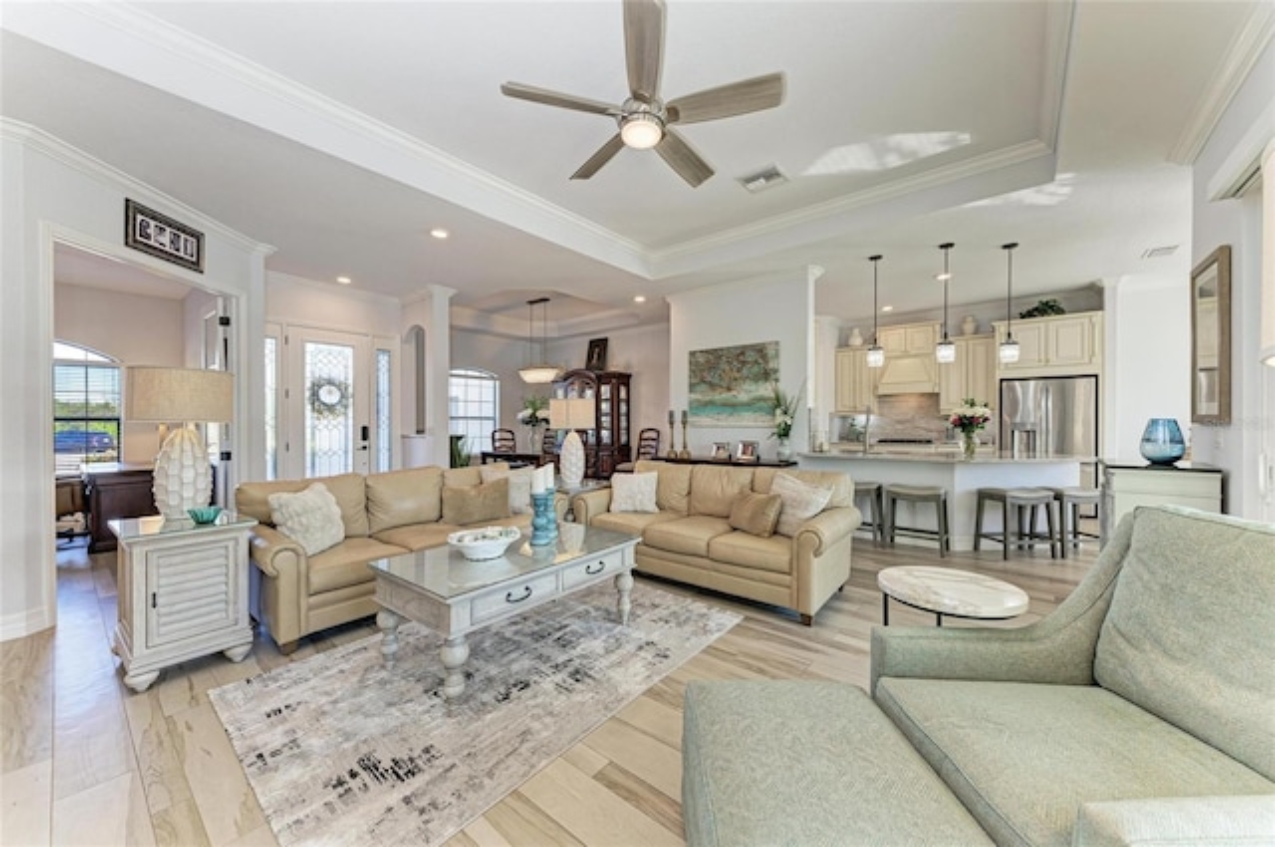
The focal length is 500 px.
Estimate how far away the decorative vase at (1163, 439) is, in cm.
280.1
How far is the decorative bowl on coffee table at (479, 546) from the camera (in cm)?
255.5
